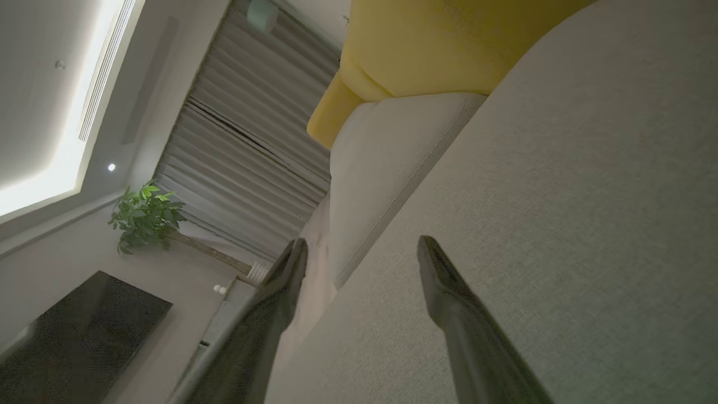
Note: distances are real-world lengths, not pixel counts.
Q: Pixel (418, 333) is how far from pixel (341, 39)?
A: approx. 3.07m
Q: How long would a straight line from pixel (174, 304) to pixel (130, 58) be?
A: approx. 2.42m
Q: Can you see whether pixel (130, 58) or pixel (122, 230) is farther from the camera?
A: pixel (122, 230)
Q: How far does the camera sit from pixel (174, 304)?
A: approx. 2.72m
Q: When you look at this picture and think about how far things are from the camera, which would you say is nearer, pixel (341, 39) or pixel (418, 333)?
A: pixel (418, 333)
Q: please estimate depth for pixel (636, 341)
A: approx. 0.13m
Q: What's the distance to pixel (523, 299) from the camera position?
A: approx. 0.18m
